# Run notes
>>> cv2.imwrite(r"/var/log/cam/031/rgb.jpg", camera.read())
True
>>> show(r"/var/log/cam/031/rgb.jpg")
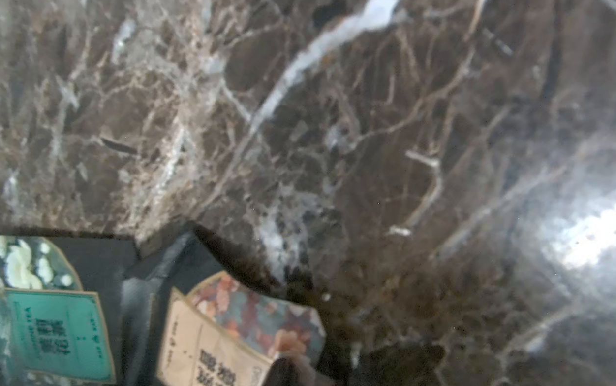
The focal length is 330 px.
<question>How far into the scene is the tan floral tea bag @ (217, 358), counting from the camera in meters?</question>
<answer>0.101</answer>
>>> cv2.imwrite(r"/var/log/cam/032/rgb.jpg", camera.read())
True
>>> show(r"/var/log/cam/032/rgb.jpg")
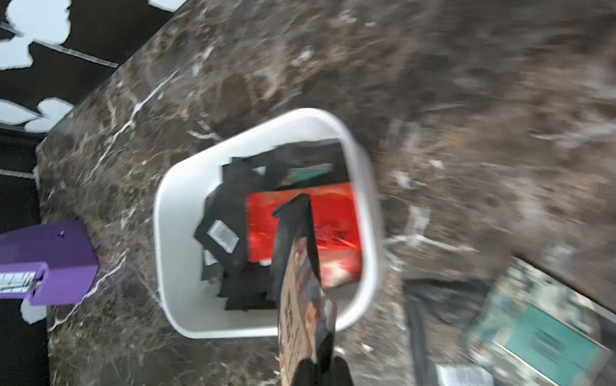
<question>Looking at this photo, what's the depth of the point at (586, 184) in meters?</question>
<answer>0.219</answer>
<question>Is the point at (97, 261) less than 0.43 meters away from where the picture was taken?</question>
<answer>No</answer>
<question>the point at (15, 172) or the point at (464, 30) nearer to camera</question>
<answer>point at (464, 30)</answer>
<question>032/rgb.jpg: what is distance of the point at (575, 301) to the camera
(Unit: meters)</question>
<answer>0.218</answer>
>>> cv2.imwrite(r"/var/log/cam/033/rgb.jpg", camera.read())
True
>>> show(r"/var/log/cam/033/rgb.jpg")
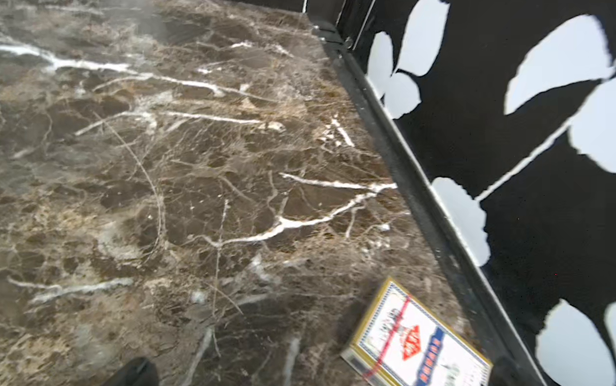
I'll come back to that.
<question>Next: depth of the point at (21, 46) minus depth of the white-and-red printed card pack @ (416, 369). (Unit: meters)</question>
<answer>0.077</answer>
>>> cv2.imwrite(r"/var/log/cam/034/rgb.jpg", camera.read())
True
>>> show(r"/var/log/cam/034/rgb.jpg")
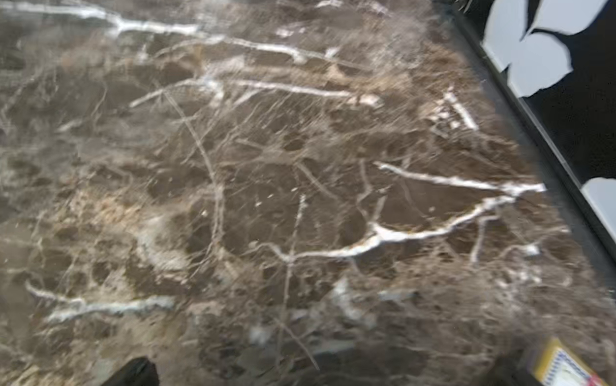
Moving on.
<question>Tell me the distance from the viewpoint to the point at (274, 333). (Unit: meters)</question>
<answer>0.148</answer>
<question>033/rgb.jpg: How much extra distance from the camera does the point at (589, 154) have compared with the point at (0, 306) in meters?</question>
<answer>0.088</answer>
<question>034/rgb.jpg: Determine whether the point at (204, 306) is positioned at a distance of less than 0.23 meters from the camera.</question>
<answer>Yes</answer>
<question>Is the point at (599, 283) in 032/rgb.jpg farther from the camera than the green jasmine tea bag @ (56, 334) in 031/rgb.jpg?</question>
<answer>Yes</answer>
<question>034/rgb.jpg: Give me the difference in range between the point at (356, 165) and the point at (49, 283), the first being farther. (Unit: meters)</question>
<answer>0.060</answer>
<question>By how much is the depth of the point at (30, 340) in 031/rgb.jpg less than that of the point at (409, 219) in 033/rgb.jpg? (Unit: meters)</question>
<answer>0.156</answer>
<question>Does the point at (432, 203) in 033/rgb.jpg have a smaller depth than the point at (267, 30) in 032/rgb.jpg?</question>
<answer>Yes</answer>
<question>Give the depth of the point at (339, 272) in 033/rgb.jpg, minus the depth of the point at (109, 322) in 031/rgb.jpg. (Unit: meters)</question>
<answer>0.124</answer>
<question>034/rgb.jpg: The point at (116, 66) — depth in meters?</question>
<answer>0.221</answer>
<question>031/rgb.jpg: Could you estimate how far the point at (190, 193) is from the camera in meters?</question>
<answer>0.107</answer>
